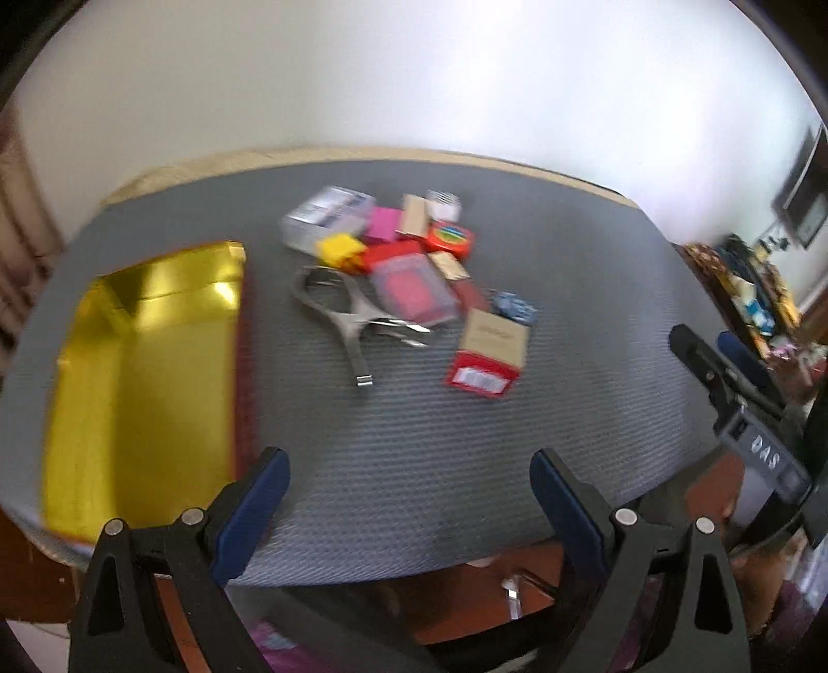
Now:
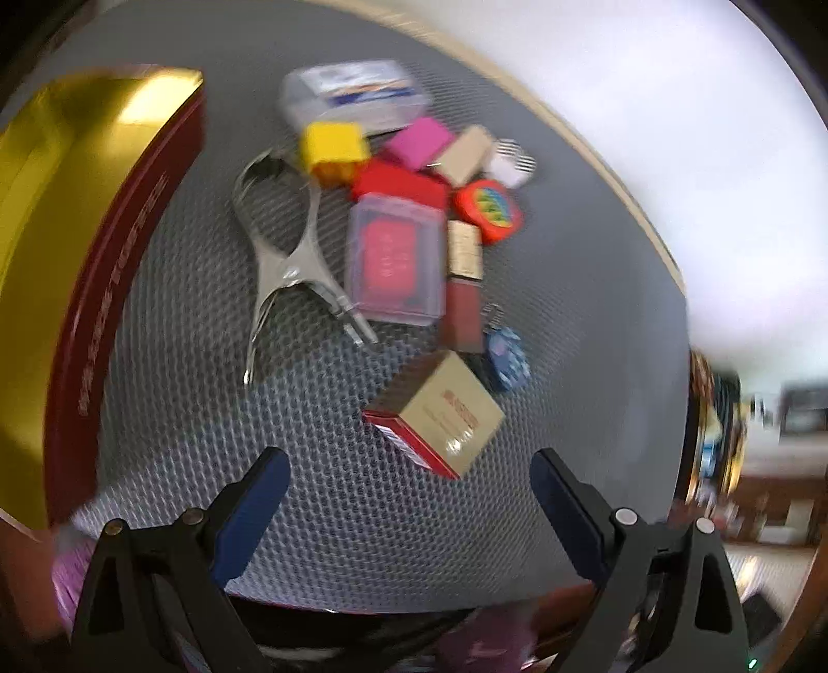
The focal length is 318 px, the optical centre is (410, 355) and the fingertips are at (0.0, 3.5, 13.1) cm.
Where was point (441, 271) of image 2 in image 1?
[442, 282]
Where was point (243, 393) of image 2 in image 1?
[369, 404]
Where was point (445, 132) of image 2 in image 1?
[393, 210]
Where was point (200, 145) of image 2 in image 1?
[255, 282]
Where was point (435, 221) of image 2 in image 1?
[422, 260]
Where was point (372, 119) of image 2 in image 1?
[350, 226]
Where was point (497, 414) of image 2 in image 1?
[522, 327]
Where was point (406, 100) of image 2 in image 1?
[360, 207]
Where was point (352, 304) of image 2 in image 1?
[404, 324]
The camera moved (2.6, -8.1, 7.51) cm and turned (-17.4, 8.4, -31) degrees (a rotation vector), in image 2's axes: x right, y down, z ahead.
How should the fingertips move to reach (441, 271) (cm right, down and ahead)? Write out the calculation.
In image 1: (442, 282)
Lens distortion: small
Corrected for the turn = (442, 282) rotated by (17.4, -8.4, 31) degrees = (462, 194)
Shift in y = 194 − 271 = -77 px
Pixels from centre = 194 − 355 = -161 px
Depth = (focal length × move down − pixels from centre × move ahead) / shift = (318 × (-8.1) − (-161) × 7.51) / (-77) = (-2575.8 − (-1209.11)) / (-77) = -1366.69 / (-77) = 17.7 cm
Right of the camera ≈ 1.8 cm
Down from the camera ≈ -4.9 cm
From the fingertips = (right, down, depth) − fingertips = (1.8, -4.9, 17.7) − (0.0, 3.5, 13.1) = (1.8, -8.4, 4.6) cm
Is that point where the fingertips would close? no
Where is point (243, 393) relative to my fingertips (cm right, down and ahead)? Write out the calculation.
In image 1: (369, 404)
Lens distortion: large, but it has little effect on this depth
Corrected for the turn = (369, 404) rotated by (17.4, -8.4, 31) degrees = (327, 269)
Shift in y = 269 − 393 = -124 px
Pixels from centre = 269 − 355 = -86 px
Depth = (focal length × move down − pixels from centre × move ahead) / shift = (318 × (-8.1) − (-86) × 7.51) / (-124) = (-2575.8 − (-645.86)) / (-124) = -1929.94 / (-124) = 15.6 cm
Right of the camera ≈ -9.1 cm
Down from the camera ≈ 2.1 cm
From the fingertips = (right, down, depth) − fingertips = (-9.1, 2.1, 15.6) − (0.0, 3.5, 13.1) = (-9.1, -1.4, 2.5) cm
Is that point where the fingertips would close? no
